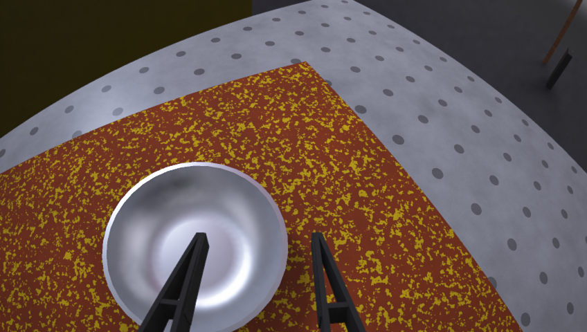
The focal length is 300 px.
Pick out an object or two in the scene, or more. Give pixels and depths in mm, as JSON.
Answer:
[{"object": "bowl", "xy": [169, 227], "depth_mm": 182}]

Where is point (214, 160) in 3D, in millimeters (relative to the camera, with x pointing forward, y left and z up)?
(222, 59, 4)

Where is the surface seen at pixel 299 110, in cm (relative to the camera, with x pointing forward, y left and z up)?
(26.1, -0.5, 4.9)

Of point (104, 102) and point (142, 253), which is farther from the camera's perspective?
point (104, 102)

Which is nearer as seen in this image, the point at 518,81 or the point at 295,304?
the point at 295,304

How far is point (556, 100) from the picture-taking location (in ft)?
5.479

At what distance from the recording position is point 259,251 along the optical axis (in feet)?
0.573

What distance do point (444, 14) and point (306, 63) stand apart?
8.590ft

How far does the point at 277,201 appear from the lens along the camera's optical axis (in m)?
0.206

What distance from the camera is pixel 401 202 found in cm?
21.4

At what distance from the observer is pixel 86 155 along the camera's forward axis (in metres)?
0.213

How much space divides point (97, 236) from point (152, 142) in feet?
0.289

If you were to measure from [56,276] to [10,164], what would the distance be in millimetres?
142

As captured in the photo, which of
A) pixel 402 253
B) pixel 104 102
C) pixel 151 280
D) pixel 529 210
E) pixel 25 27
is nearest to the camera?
pixel 151 280

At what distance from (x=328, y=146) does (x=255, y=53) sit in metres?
0.147

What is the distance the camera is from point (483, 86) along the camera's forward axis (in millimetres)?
328

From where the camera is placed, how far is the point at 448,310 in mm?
166

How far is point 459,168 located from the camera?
241 mm
